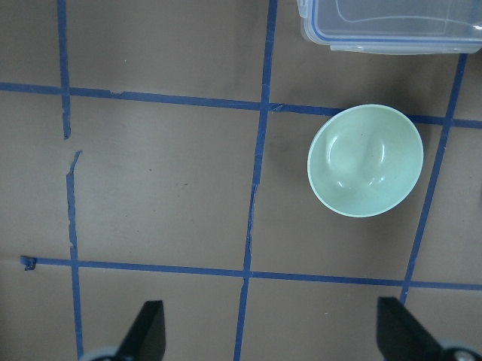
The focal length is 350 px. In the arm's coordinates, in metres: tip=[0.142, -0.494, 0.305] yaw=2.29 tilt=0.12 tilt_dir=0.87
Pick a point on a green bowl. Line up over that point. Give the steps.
Green bowl: pixel (365, 156)
Spot straight below the gripper: (247, 170)
Offset right in the picture: about 0.154 m
Offset up in the picture: about 0.018 m
Picture right, in the arm's axes = (cos(yaw), sin(yaw)) = (cos(2.29), sin(2.29)) = (-0.659, 0.752)
Picture up, in the arm's axes = (-sin(yaw), cos(yaw)) = (-0.752, -0.659)
Move = offset right * picture right + offset up * picture up = 0.154 * (-0.659, 0.752) + 0.018 * (-0.752, -0.659) = (-0.115, 0.104) m
New position = tip + move = (0.142, -0.494) + (-0.115, 0.104) = (0.027, -0.390) m
Distance to move = sqrt((-0.115)^2 + 0.104^2) = 0.155 m
Lined up already (within 0.02 m)? 0.155 >= 0.02, so no
